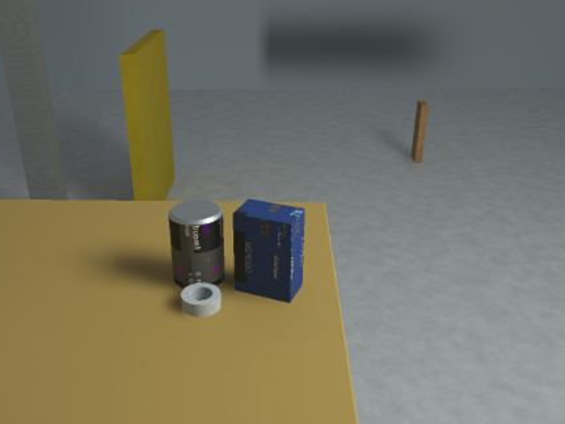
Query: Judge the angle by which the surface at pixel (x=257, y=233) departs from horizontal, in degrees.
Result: 90
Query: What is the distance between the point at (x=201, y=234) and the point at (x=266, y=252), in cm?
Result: 9
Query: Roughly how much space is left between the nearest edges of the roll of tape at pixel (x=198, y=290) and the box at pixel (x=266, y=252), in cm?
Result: 3
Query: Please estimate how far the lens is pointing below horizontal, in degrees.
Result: 26
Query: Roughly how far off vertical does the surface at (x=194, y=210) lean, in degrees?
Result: 90
